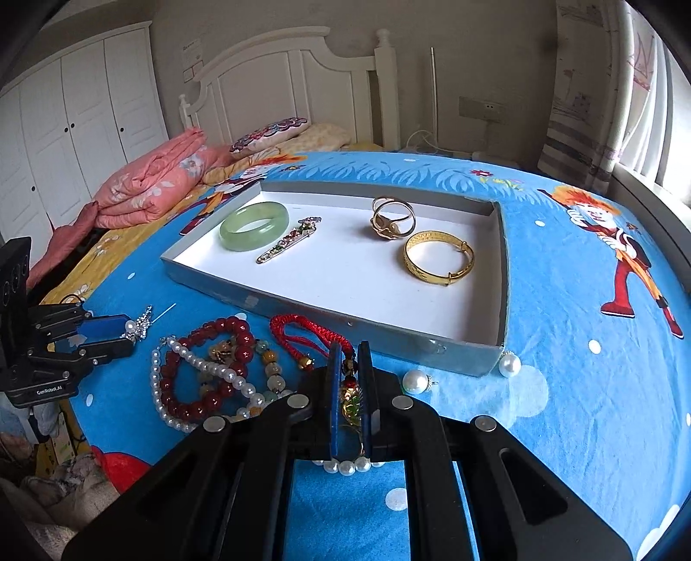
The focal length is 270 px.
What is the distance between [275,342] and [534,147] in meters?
1.20

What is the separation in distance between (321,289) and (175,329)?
0.13m

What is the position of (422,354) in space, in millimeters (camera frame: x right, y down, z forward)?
(40, 37, 137)

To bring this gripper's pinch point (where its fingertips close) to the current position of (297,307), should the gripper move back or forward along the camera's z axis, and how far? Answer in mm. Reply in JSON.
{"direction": "forward", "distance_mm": 26}

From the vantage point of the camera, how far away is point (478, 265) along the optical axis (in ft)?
0.65

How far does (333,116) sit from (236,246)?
112.3 centimetres

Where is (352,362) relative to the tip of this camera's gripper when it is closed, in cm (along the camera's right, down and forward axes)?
(0.2, 0.4, 0.6)

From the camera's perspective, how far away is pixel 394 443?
0.07 metres

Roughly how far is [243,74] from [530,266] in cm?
161.1

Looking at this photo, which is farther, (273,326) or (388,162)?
(388,162)

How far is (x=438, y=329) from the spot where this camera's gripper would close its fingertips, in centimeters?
6.5

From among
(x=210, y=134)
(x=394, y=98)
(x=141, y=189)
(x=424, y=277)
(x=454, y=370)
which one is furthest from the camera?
(x=210, y=134)

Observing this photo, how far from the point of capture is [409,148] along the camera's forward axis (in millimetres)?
1008

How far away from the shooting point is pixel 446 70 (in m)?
0.75

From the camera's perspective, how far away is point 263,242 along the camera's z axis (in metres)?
0.25

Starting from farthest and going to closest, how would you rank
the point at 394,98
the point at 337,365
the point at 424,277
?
the point at 394,98 > the point at 424,277 > the point at 337,365

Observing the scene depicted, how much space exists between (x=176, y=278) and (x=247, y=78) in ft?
4.77

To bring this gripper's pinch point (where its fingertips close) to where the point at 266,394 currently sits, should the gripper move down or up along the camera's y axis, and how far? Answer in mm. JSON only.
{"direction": "down", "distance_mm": 23}

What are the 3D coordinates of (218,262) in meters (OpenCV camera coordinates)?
(-0.129, -0.023, 0.245)

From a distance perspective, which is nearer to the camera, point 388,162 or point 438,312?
point 438,312

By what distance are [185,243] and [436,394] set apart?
0.27 meters

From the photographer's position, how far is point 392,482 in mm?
100

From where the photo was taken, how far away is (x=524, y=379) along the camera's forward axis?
0.13 m

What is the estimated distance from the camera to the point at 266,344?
0.16 m

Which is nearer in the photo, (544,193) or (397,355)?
(397,355)

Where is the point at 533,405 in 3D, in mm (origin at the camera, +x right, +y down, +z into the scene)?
(106, 68, 113)

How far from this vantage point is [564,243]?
0.21m
